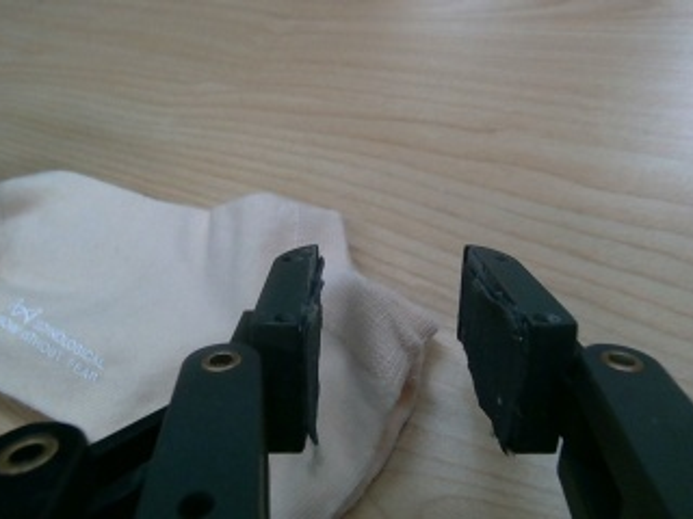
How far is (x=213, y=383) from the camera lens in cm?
6.3

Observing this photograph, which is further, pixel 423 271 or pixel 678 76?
pixel 678 76

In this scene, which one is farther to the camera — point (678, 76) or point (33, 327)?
point (678, 76)

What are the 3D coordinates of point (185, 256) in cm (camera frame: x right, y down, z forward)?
(-5.5, -0.1, 16.3)

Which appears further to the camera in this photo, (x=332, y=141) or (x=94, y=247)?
(x=332, y=141)

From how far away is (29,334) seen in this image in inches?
5.77

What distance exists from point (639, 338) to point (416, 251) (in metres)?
0.066

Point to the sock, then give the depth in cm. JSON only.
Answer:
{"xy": [48, 334], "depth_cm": 14.5}

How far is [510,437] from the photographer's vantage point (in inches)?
3.01

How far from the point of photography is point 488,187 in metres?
0.160

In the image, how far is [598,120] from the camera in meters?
0.166

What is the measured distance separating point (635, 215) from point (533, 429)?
9.6 cm

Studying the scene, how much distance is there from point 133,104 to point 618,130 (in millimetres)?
229

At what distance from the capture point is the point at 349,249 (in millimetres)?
159

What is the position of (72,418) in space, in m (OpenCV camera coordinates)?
(-0.072, 0.042, 0.125)

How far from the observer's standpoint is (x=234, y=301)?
0.138 m

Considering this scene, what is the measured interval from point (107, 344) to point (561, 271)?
135mm

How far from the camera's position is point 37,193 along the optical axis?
7.38 inches
